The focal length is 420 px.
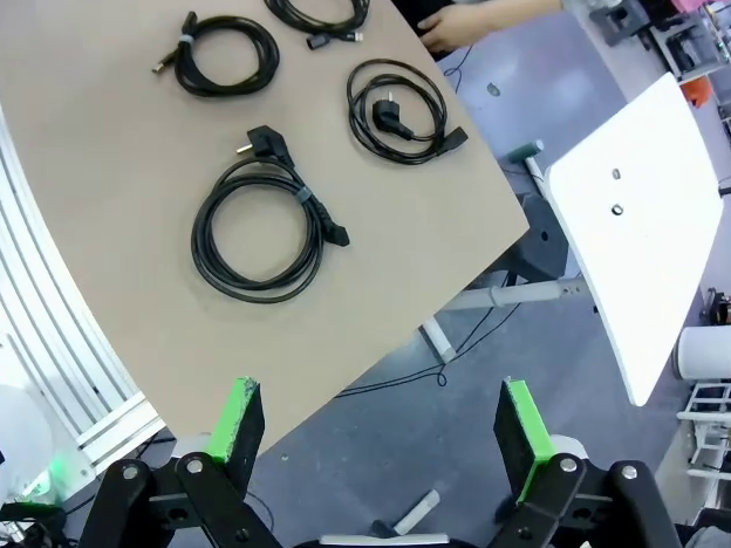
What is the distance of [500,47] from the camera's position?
2.064 metres

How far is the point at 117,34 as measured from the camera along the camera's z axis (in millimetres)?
409

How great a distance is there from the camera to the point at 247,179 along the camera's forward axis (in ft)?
1.478

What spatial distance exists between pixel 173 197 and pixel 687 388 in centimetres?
373.0

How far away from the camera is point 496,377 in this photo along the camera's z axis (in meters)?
1.716

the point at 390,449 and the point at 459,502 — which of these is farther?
the point at 459,502

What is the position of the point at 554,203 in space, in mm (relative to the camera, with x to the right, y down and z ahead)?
(350, -132, 724)

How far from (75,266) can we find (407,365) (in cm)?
129.8

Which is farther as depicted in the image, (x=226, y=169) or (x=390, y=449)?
(x=390, y=449)

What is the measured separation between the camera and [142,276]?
406 millimetres

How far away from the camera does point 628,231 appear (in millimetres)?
832

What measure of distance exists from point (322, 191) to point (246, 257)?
125 mm

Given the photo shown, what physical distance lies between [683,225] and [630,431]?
1798 mm

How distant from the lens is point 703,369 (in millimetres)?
2343

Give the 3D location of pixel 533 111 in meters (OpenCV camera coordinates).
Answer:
(0.920, -0.893, 2.081)

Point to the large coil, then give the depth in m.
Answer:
[257, 225], 0.469 m

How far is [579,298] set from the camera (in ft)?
6.638

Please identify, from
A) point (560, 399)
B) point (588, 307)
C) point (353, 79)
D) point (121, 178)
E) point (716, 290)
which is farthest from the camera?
point (716, 290)
